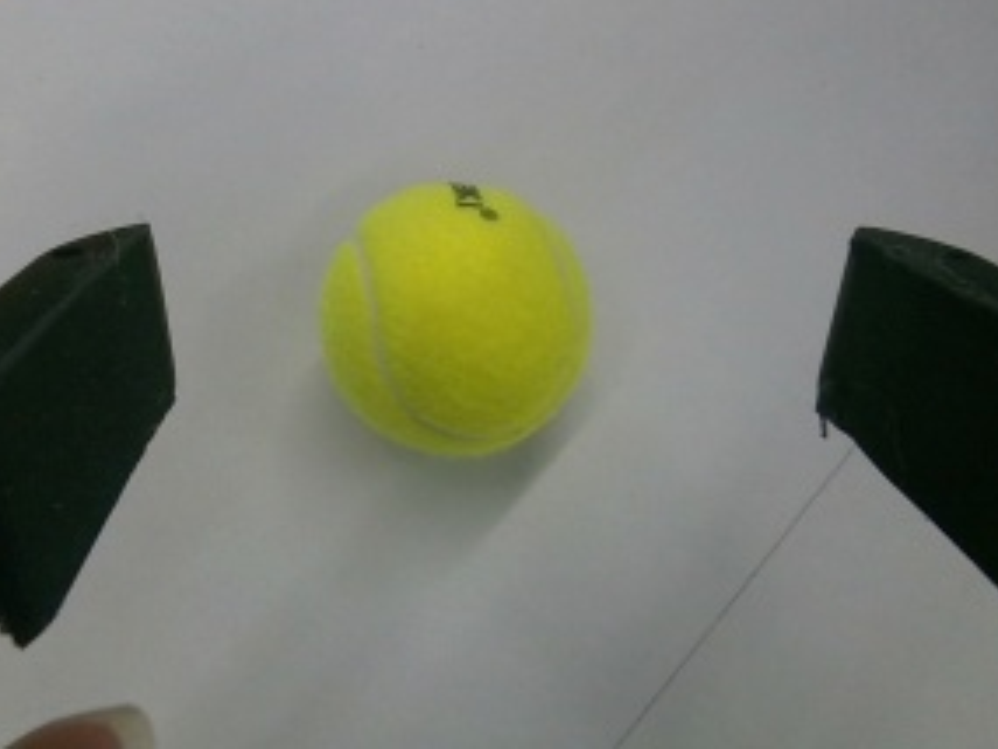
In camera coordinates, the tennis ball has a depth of sixteen centimetres.
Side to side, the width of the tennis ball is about six centimetres.
